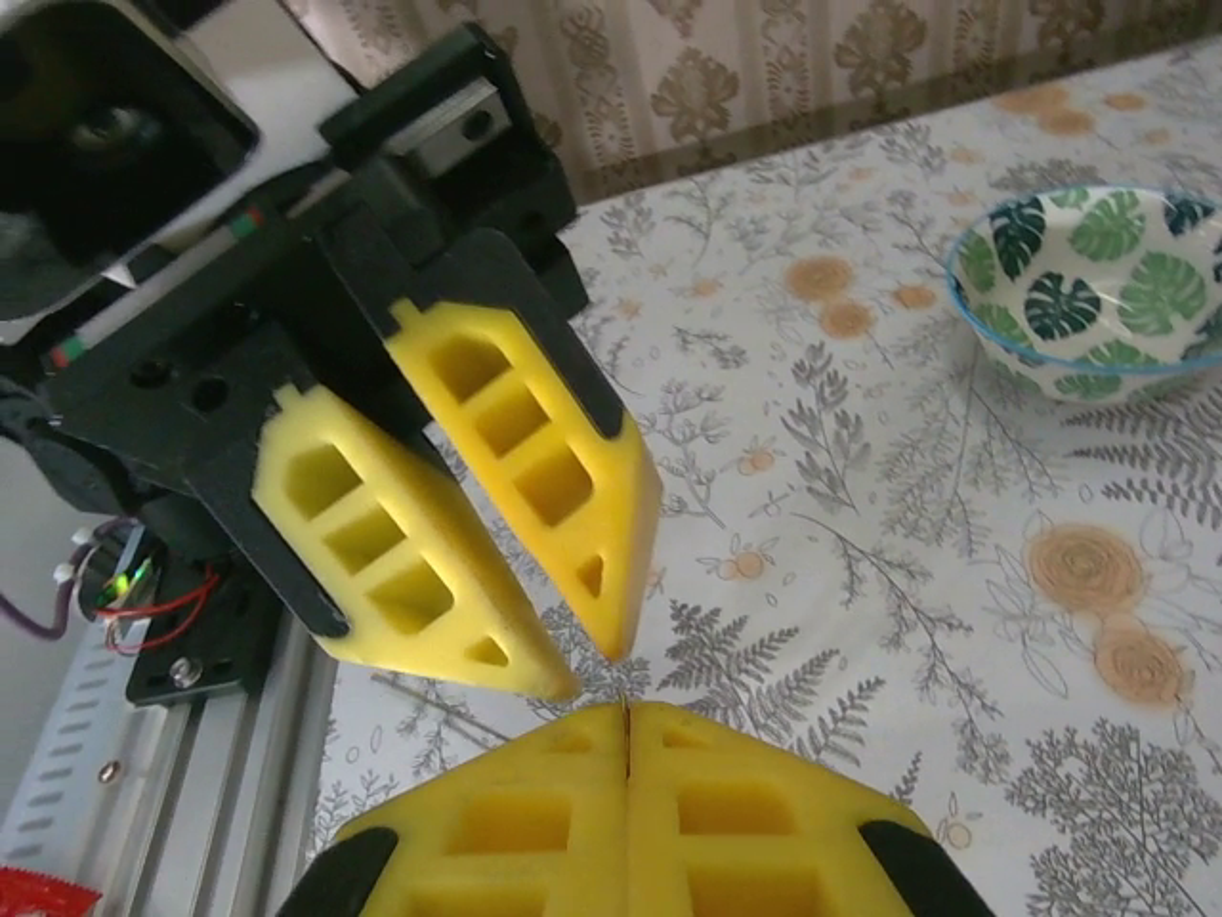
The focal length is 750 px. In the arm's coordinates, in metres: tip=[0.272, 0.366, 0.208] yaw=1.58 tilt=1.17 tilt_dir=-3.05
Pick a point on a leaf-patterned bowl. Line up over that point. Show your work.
Leaf-patterned bowl: at (1089, 287)
Going straight down, the gripper lands: below the image
Gap right in the image ≈ 0.201 m
Gap up in the image ≈ 0.261 m
Image right, in the arm's axes = (cos(yaw), sin(yaw)) = (cos(1.58), sin(1.58)) = (-0.009, 1.000)
Image up, in the arm's axes = (-sin(yaw), cos(yaw)) = (-1.000, -0.009)
Move = gap right * image right + gap up * image up = 0.201 * (-0.009, 1.000) + 0.261 * (-1.000, -0.009) = (-0.263, 0.199) m
Goal = tip + move = (0.272, 0.366) + (-0.263, 0.199) = (0.009, 0.565) m
Distance to move = sqrt((-0.263)^2 + 0.199^2) = 0.330 m
Already lined up (within 0.02 m)? 0.330 >= 0.02, so no
